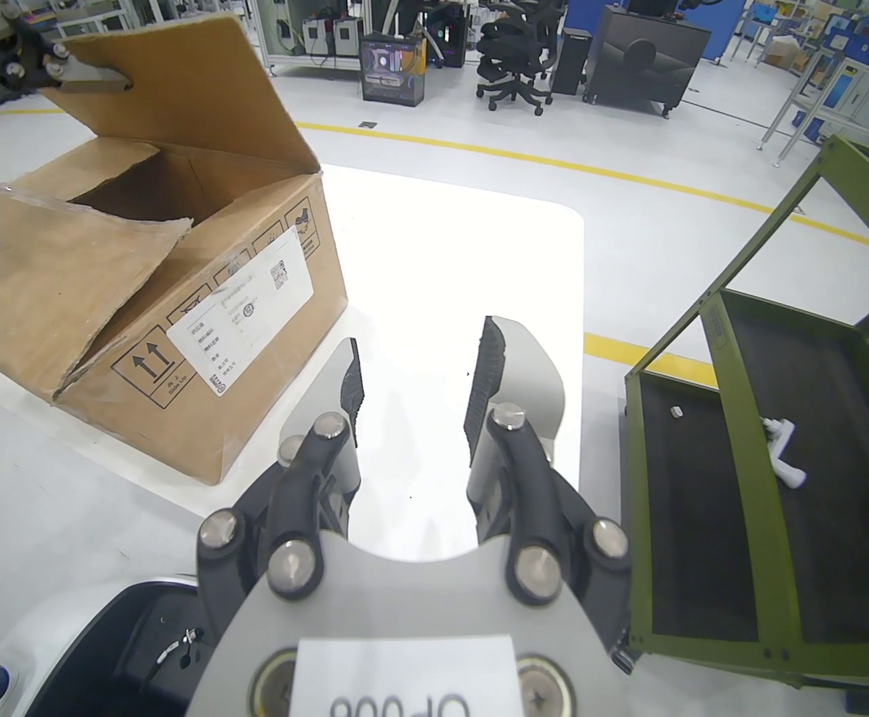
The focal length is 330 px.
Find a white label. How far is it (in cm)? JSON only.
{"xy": [244, 319], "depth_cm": 24.4}
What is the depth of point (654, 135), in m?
2.45
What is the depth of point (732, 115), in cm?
293.1
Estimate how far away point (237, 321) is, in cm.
24.0
